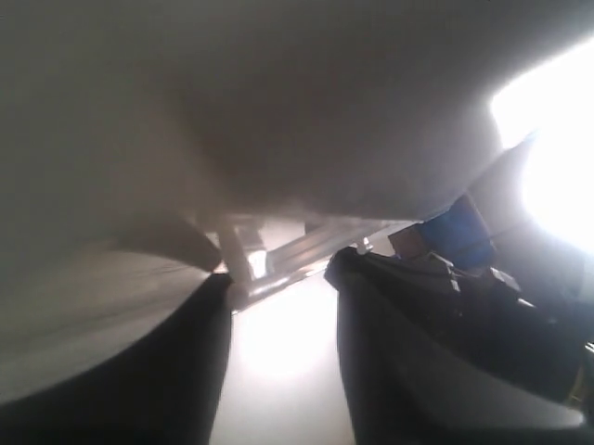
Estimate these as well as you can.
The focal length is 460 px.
How far does the camera sit from the point at (160, 339)?

81 mm

Range to the point at (107, 393)?

61 mm

Let me know the depth of the point at (200, 337).

86 mm

distance camera the point at (382, 352)

83 mm

Tell me the distance from the viewpoint to the point at (504, 299).

276 mm

What's the distance to the point at (440, 394) from the camera position?

63 mm

